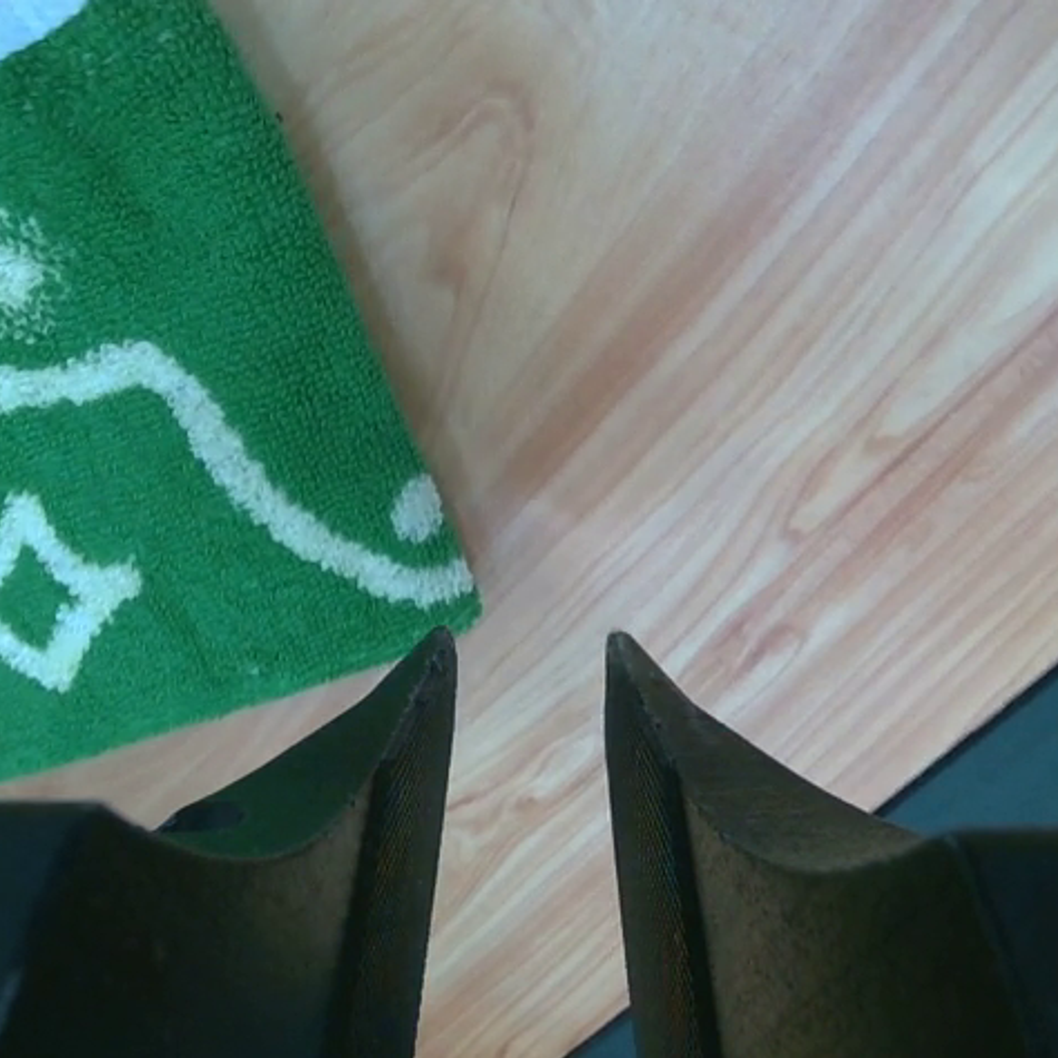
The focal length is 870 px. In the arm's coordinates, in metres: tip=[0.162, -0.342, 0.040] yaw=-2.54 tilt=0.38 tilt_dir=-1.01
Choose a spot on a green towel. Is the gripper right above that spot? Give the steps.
Green towel: at (126, 503)
Going straight down, the gripper lands at: (527, 565)
Error right in the image ≈ -0.070 m
Error up in the image ≈ 0.024 m
Image right, in the arm's axes = (cos(yaw), sin(yaw)) = (cos(-2.54), sin(-2.54)) = (-0.824, -0.566)
Image up, in the arm's axes = (-sin(yaw), cos(yaw)) = (0.566, -0.824)
Move = error right × image right + error up × image up = -0.070 × (-0.824, -0.566) + 0.024 × (0.566, -0.824) = (0.071, 0.020) m
Target = tip + move = (0.162, -0.342) + (0.071, 0.020) = (0.233, -0.322) m
Distance to move = √(0.071² + 0.020²) = 0.074 m
Lined up (within 0.02 m)? 0.074 ≥ 0.02, so no
